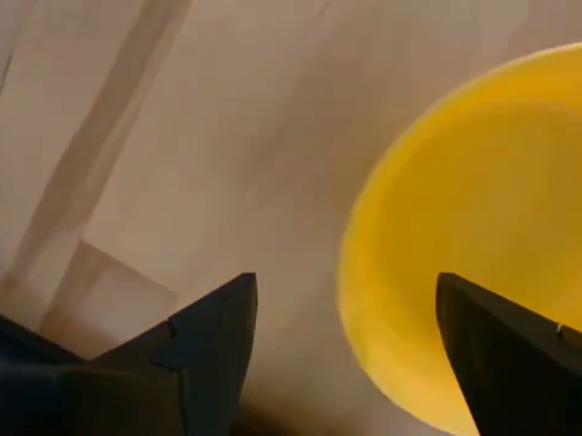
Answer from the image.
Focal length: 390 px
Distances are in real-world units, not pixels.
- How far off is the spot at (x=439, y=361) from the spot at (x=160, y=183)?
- Around 12.6 cm.
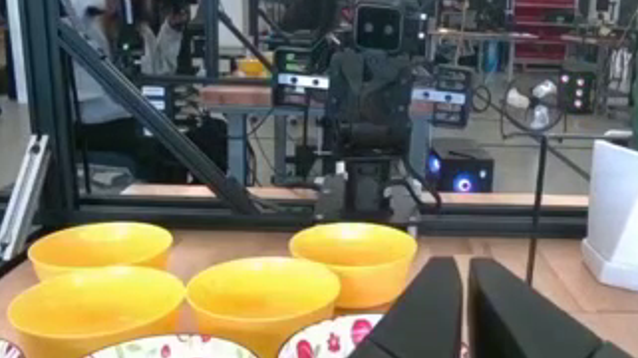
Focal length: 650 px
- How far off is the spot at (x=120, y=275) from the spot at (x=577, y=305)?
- Around 42.7 cm.
